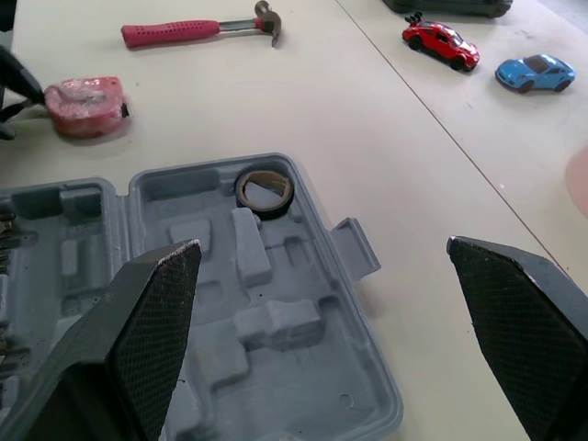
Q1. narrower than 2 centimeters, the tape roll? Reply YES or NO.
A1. NO

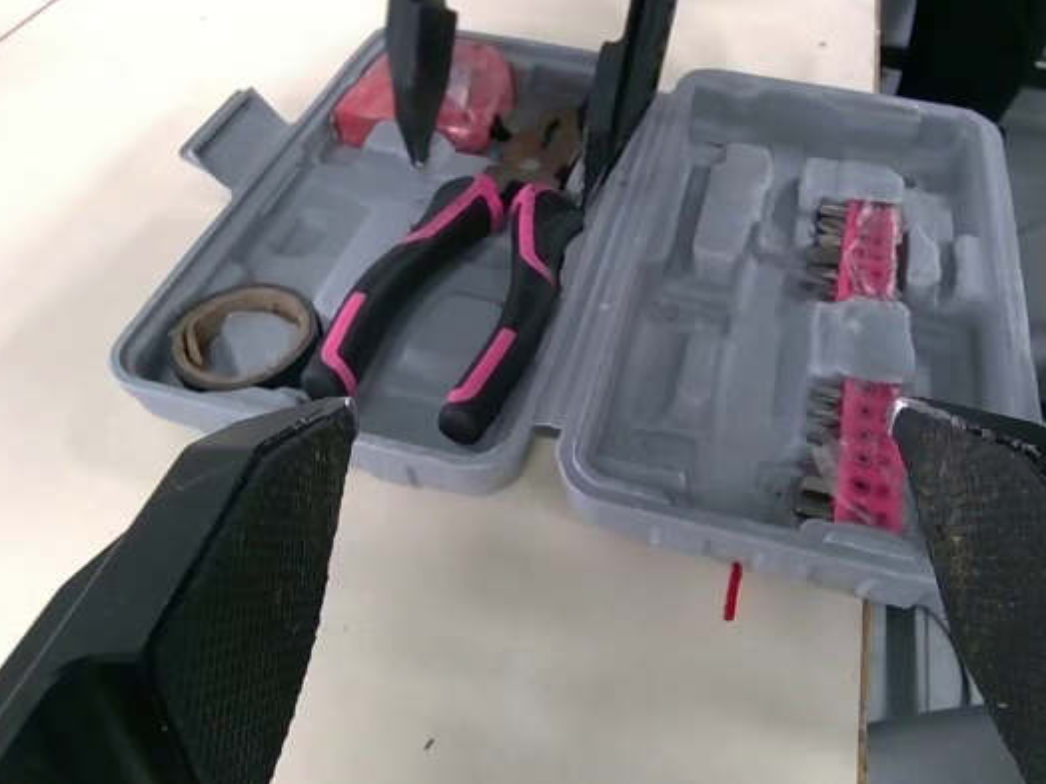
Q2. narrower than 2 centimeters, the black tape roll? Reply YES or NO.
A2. NO

